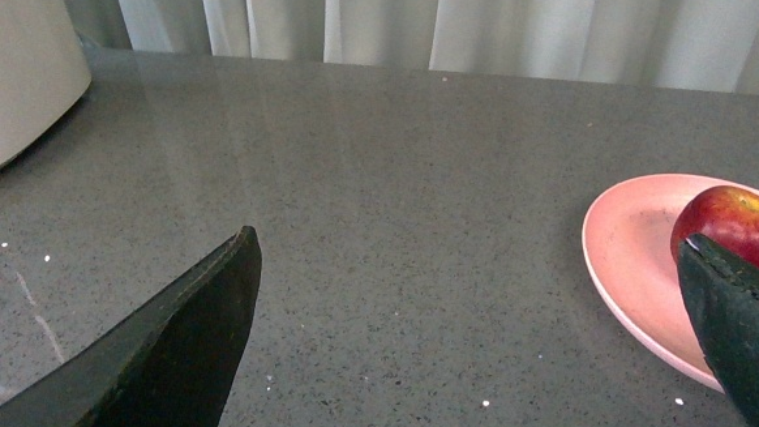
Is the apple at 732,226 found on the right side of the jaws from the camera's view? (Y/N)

Y

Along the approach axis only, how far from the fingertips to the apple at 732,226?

209mm

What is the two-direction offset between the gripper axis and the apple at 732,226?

right by 216mm / down by 168mm

